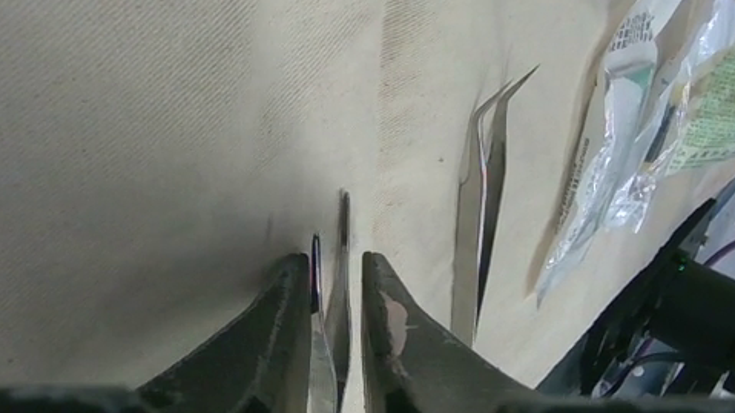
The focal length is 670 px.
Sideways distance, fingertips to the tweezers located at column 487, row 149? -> That's 4.3 centimeters to the right.
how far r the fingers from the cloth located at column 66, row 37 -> That's about 8.1 centimeters.
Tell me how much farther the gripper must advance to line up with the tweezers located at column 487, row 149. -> Looks like 4.7 centimeters.
